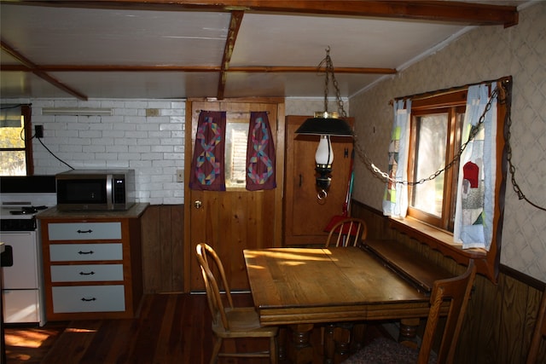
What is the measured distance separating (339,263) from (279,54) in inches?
54.6

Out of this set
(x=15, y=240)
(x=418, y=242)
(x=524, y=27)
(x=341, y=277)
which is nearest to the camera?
(x=524, y=27)

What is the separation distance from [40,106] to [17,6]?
2626 millimetres

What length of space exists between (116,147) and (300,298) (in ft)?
9.40

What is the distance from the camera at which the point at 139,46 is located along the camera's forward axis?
2309 millimetres

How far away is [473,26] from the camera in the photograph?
215 cm

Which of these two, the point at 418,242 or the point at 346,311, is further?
the point at 418,242

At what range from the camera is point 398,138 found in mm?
2883

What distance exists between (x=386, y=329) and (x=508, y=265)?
5.48 feet

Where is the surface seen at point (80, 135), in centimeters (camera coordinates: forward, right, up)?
(409, -193, 47)

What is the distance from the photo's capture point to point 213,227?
13.8 ft

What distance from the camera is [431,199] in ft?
9.21

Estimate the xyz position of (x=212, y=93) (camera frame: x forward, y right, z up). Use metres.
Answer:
(3.87, -0.58, 0.84)

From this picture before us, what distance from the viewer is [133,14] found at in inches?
72.5

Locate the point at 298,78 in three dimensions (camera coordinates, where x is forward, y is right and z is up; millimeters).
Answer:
(3324, 205, 842)

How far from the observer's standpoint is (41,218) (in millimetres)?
3395

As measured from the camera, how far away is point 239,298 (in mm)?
4129

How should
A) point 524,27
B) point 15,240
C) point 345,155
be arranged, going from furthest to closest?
point 345,155 > point 15,240 > point 524,27

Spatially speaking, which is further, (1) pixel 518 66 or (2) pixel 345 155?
(2) pixel 345 155

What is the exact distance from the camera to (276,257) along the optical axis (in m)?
2.77

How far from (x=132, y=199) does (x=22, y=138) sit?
1.24m

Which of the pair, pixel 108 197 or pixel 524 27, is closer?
pixel 524 27

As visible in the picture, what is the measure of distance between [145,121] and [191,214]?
1.05 metres
